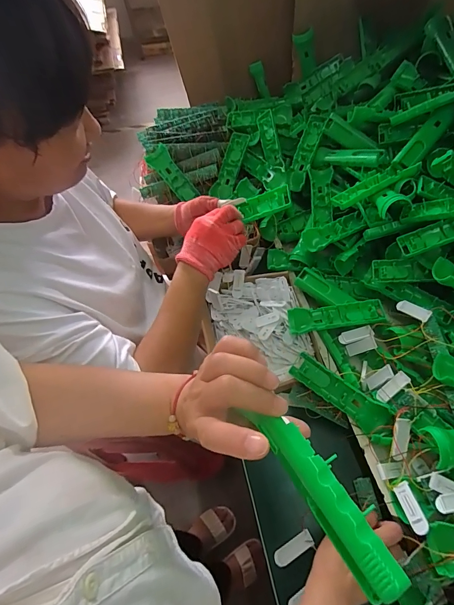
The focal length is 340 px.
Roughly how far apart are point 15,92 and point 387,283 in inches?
21.05

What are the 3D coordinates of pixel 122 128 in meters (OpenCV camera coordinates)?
(-0.522, -0.906, 1.798)

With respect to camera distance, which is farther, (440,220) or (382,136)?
(382,136)

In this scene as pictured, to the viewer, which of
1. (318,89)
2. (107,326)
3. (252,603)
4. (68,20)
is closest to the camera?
(68,20)

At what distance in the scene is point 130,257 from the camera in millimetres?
537

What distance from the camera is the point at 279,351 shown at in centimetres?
55.8

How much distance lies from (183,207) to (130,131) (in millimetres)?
1495

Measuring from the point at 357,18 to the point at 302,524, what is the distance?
0.97 meters

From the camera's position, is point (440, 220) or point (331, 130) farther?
point (331, 130)

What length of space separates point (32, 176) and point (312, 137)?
1.678ft

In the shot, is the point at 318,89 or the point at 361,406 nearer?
the point at 361,406

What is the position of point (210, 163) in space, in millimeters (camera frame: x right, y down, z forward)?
(-27, -286, 688)

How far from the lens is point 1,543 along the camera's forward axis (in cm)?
19.9

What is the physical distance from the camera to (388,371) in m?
0.49

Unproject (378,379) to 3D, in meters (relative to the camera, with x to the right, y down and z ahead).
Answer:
(0.237, 0.119, 0.495)

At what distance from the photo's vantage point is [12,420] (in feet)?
0.88

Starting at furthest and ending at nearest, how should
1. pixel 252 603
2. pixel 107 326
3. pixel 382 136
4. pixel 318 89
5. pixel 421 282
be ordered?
1. pixel 252 603
2. pixel 318 89
3. pixel 382 136
4. pixel 421 282
5. pixel 107 326

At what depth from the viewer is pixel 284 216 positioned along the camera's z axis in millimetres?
698

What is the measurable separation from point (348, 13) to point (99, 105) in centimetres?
125.7

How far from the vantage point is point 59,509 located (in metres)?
0.23

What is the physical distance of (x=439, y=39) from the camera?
1.768ft

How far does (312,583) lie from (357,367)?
0.29m

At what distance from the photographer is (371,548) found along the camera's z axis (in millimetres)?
177
